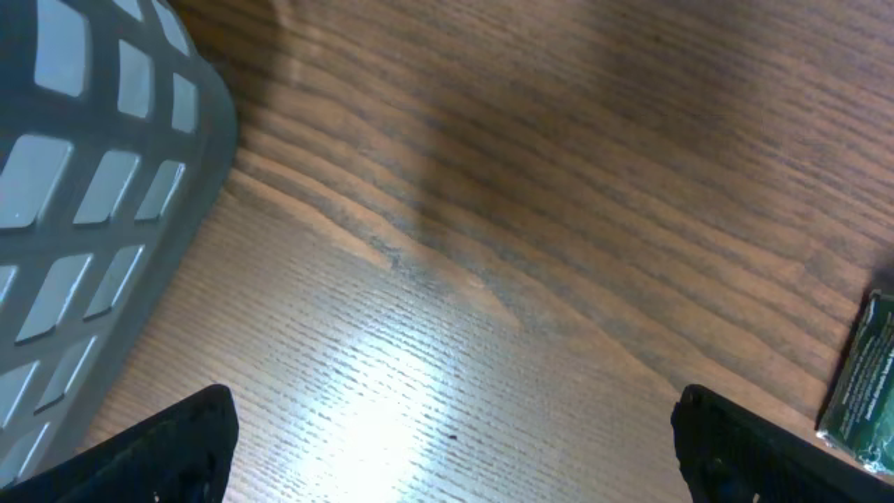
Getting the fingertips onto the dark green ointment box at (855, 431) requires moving 0.155m right, 0.065m down and 0.054m forward.
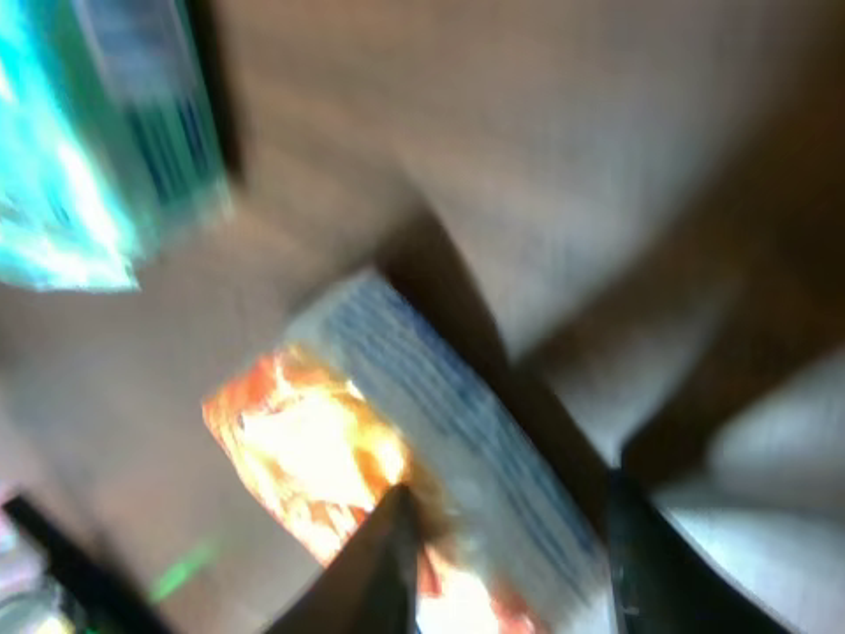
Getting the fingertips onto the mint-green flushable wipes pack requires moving 0.068m left, 0.054m up and 0.022m forward.
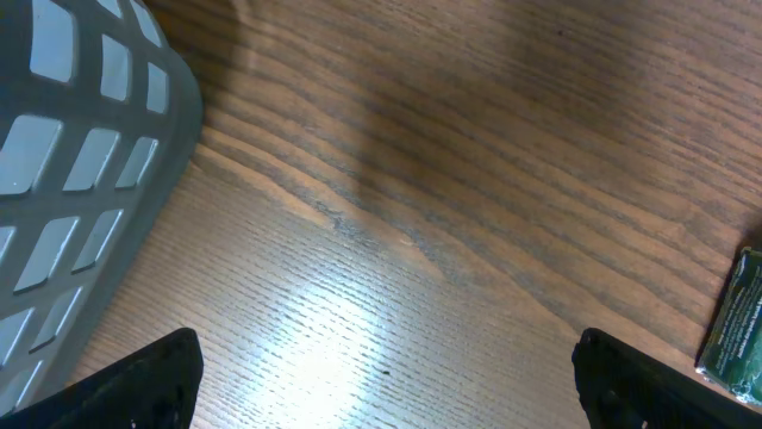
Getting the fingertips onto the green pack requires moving 0.154m right, 0.064m down and 0.053m forward.
